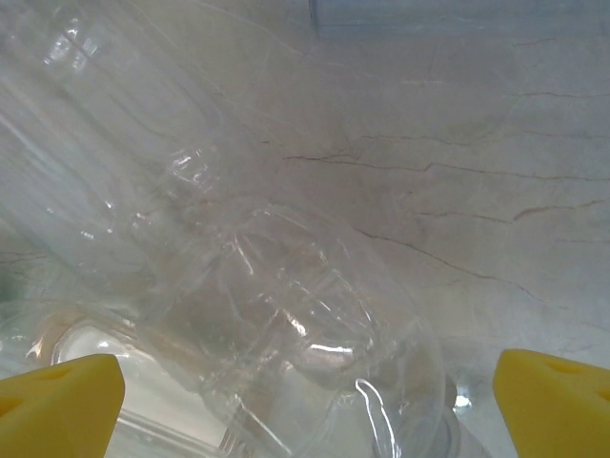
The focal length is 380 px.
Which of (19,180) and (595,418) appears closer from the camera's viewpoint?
(595,418)

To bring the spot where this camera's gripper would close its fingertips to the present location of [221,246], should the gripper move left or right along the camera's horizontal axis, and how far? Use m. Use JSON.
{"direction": "left", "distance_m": 0.031}

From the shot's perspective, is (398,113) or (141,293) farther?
(141,293)

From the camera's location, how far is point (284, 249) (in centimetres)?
14.0

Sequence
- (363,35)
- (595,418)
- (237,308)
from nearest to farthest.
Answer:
(595,418)
(363,35)
(237,308)

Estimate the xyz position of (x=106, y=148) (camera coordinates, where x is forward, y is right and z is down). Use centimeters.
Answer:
(14.2, -7.4, -3.1)

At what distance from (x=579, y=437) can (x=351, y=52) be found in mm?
119

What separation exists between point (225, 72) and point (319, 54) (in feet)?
0.111

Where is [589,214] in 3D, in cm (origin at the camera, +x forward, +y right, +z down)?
(12.6, 9.8, -0.5)

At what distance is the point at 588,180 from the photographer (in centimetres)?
12.4

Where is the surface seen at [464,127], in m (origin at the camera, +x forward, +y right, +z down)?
(0.126, 0.055, -0.035)

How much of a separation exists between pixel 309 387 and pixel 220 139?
101mm

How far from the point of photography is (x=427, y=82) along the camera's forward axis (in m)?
0.125

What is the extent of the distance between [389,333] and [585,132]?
3.74 inches

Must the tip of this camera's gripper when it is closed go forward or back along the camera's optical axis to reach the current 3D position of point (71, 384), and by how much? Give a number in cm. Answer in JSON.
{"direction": "back", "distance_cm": 1.8}

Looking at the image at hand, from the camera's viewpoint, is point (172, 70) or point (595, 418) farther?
point (172, 70)

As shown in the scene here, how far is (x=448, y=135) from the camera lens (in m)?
0.127

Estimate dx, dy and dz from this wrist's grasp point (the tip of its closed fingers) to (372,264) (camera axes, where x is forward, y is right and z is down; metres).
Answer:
(0.044, 0.025, -0.023)

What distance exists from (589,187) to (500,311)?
51mm

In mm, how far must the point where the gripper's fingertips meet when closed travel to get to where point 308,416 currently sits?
69

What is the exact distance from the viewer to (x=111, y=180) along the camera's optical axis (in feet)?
0.471

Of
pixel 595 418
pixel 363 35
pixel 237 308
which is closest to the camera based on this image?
pixel 595 418

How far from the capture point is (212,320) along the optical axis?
14.8cm

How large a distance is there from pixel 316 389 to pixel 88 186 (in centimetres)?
12.0

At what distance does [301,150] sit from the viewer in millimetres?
134

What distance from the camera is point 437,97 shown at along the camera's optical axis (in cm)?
12.6

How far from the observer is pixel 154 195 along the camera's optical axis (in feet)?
0.467
